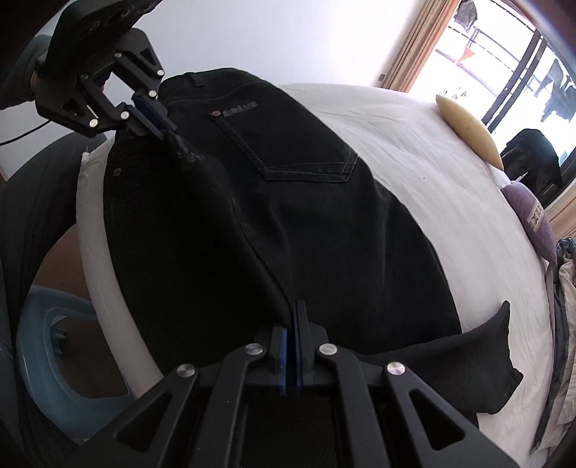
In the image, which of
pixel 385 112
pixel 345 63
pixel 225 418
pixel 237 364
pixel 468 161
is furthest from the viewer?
pixel 345 63

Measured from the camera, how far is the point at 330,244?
5.93 inches

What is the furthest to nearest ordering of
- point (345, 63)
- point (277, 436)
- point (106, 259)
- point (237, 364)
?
point (345, 63) > point (106, 259) > point (277, 436) > point (237, 364)

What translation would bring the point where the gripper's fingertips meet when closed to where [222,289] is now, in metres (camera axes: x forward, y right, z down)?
(0.006, -0.043, -0.012)

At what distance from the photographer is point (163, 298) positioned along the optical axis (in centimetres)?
12.9

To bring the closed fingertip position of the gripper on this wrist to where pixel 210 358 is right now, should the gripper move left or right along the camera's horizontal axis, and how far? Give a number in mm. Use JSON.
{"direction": "left", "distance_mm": 50}

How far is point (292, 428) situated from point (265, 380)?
8.7cm

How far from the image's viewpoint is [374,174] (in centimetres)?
28.0

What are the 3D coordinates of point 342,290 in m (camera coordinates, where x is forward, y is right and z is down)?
(0.141, 0.036, 0.026)

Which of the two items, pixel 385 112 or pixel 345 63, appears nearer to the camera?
pixel 385 112

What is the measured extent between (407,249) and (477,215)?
1.161ft

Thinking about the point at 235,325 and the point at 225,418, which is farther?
the point at 235,325

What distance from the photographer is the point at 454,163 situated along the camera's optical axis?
418mm

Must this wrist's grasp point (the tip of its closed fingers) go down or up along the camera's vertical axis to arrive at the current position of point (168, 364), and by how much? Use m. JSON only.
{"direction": "down", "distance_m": 0.038}

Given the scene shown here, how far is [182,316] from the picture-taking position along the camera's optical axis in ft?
0.418

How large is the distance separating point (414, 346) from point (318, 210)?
5.26 inches

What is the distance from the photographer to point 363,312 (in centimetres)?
14.1

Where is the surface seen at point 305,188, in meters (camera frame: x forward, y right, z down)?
(0.167, 0.014, -0.049)

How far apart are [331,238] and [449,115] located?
95.3cm

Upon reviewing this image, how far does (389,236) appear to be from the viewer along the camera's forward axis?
0.167m

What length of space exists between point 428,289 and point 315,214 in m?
0.118

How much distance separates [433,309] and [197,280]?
0.189 meters

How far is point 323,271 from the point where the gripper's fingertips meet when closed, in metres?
0.034

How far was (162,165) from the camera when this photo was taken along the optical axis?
16.0 centimetres

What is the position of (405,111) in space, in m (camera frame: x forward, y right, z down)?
(0.470, 0.334, -0.394)

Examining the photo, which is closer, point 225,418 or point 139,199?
point 225,418

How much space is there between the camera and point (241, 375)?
0.061 metres
